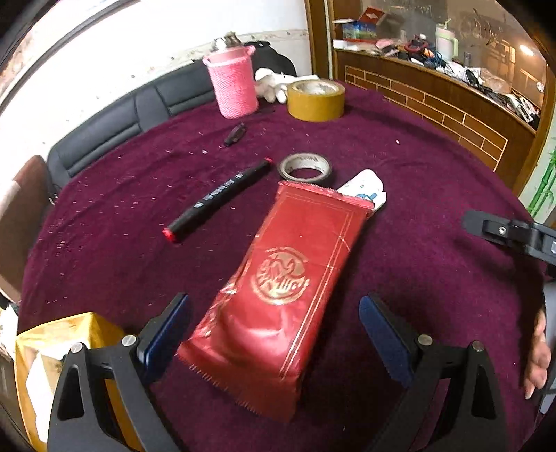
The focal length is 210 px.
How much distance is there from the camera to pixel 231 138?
0.297 m

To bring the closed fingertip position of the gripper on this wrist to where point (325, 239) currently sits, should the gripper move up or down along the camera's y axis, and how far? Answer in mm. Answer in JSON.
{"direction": "up", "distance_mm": 31}

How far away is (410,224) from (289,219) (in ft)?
0.398

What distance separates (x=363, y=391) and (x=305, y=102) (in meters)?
0.379

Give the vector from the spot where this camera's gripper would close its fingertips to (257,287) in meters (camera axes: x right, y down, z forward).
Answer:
(-0.012, -0.001, 0.000)

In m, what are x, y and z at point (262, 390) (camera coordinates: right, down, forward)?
(-0.008, 0.090, 0.098)

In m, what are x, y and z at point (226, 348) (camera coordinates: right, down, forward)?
(-0.031, 0.070, 0.114)

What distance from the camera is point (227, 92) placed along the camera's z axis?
32.7cm

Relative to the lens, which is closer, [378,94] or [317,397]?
[317,397]

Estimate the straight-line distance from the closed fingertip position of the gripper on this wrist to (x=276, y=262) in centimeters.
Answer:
1.7

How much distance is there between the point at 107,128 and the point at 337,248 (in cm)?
144.4

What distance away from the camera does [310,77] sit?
366mm

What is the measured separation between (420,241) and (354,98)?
369mm

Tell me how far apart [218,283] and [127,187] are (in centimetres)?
25.4

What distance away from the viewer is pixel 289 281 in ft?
0.422

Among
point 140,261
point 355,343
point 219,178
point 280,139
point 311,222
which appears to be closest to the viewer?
point 355,343

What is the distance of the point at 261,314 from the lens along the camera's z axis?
4.78 inches

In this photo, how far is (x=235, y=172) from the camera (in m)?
0.253

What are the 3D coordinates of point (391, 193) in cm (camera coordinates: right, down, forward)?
(12.3, -4.4, 20.5)

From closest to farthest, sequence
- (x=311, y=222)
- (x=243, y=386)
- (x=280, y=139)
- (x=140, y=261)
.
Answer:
1. (x=243, y=386)
2. (x=311, y=222)
3. (x=140, y=261)
4. (x=280, y=139)

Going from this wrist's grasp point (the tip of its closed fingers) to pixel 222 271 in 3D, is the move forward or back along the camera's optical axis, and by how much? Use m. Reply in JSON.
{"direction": "forward", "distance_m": 0.040}

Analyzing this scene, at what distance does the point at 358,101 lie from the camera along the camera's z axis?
1.187 ft

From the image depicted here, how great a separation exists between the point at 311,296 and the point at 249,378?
0.062 m

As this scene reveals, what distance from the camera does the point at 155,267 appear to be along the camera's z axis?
0.180m

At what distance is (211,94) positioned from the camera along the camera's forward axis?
106.1 cm

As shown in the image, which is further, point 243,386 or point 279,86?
point 279,86

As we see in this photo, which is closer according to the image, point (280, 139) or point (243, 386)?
point (243, 386)
